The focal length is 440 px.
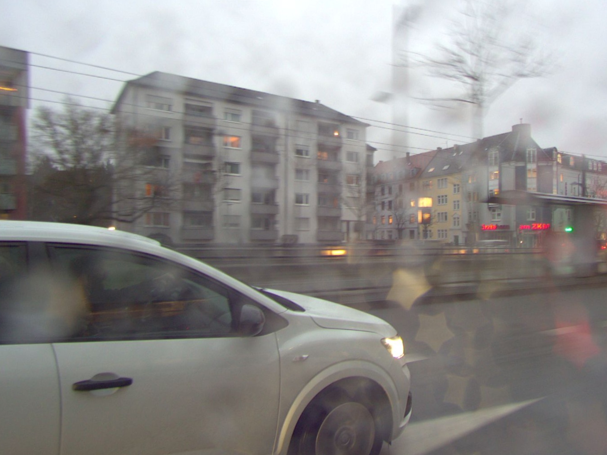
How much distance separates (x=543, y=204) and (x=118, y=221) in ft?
137

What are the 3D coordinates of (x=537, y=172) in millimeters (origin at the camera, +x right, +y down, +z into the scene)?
(37894, -8600, 70022)

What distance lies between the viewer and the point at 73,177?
37.9m

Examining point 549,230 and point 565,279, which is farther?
point 549,230

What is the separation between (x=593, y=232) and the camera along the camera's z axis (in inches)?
562

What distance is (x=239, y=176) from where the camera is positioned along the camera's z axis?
4596 centimetres

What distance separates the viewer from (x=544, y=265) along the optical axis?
13171mm

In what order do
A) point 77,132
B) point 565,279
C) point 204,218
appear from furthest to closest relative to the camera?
point 204,218 > point 77,132 > point 565,279

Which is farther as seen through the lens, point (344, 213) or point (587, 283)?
point (344, 213)

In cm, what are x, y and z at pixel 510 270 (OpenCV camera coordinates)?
(575, 113, 1205)

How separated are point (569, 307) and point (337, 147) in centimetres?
4503

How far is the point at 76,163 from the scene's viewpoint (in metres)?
32.3

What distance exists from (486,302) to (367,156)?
56332 millimetres

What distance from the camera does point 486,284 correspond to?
10914mm

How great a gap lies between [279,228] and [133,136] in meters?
17.5

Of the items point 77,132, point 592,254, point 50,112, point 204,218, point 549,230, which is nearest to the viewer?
point 549,230

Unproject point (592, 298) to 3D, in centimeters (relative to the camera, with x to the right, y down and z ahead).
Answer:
(658, 155, 980)

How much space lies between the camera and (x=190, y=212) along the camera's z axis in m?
44.5

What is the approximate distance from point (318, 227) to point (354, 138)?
11764 mm

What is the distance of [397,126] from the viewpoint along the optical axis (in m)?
10.3

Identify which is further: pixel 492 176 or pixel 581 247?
pixel 492 176

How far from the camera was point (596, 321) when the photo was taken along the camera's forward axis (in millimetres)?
7260

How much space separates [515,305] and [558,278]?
4893mm
